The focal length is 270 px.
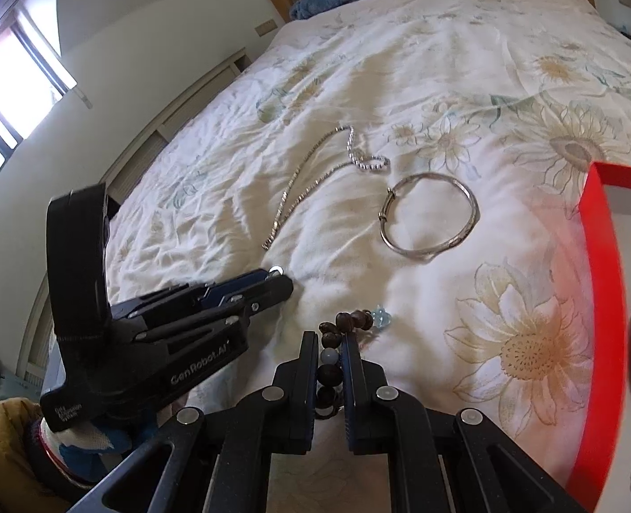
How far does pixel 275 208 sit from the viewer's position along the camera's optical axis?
24.0 centimetres

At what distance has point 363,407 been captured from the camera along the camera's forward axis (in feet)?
0.243

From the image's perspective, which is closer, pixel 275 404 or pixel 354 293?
pixel 275 404

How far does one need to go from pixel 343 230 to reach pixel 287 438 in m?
0.148

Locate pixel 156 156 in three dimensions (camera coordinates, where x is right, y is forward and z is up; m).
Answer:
(-0.901, 1.295, 0.573)

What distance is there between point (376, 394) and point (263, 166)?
23.1 cm

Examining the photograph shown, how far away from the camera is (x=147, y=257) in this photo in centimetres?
30.4

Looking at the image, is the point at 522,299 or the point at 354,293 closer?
the point at 522,299

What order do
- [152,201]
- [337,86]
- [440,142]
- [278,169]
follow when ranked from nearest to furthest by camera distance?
[440,142]
[278,169]
[337,86]
[152,201]

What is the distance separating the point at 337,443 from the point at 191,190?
347mm

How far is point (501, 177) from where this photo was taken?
0.464 ft

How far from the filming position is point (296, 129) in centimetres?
26.6

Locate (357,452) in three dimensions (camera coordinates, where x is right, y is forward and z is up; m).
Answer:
(0.011, 0.064, -0.056)

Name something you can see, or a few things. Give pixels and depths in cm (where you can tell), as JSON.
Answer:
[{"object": "bangle", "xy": [429, 217]}, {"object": "ring", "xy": [275, 270]}, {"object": "bed", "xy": [411, 99], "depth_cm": 24.9}, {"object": "beaded bracelet", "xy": [330, 358]}, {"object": "red box", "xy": [598, 322]}]

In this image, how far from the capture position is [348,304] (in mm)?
161

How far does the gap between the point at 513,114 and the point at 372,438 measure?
0.834 feet

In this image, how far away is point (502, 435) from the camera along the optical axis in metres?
0.051

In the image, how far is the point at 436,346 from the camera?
12.4cm
